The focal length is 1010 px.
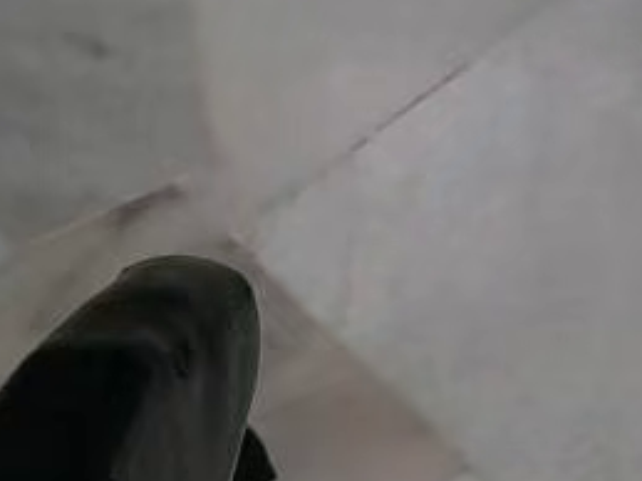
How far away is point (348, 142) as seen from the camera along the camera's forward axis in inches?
27.14

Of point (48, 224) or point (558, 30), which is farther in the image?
point (48, 224)

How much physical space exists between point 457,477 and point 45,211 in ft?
1.227

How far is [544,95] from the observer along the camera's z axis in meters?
0.628

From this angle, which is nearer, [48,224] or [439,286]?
[439,286]

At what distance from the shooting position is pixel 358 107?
2.239ft

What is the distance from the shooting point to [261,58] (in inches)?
27.95

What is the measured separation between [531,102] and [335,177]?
0.477 feet

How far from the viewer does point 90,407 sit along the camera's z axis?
73 millimetres

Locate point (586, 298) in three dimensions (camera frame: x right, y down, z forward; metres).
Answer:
(0.170, 0.038, 0.631)

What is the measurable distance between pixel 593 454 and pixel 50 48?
1.614 ft

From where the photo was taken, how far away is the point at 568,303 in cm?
63.6

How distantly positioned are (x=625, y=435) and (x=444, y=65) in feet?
0.875

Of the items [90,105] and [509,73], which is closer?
[509,73]

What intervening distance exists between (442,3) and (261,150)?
0.539 ft

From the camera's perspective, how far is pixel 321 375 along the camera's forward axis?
72.1 cm

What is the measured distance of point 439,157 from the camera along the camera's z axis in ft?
2.172

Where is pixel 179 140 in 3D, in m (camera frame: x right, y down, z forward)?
(-0.097, -0.071, 0.750)

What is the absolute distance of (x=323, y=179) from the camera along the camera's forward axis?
70.1 cm

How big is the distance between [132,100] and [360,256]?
207mm

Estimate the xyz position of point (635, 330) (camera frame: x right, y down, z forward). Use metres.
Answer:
(0.200, 0.058, 0.620)
